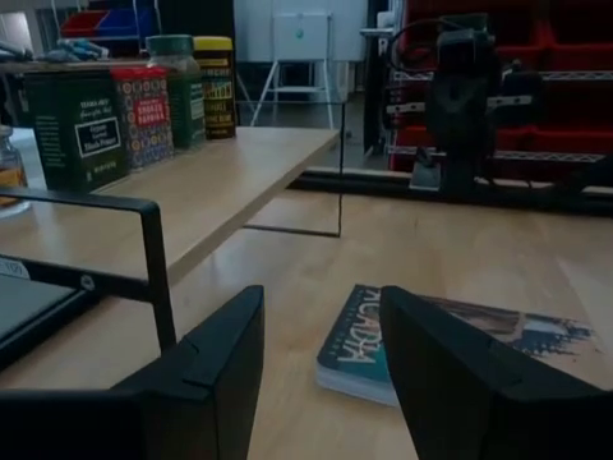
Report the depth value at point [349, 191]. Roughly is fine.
Point [349, 191] sits about 0.76 m away.
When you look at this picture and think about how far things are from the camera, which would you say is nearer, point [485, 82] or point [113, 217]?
Point [113, 217] is nearer.
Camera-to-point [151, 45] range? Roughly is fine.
It's about 0.38 m away.
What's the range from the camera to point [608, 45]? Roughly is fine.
1.35 m, roughly.
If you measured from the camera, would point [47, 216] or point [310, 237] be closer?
Point [47, 216].
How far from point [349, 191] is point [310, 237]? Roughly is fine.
It's about 0.21 m.
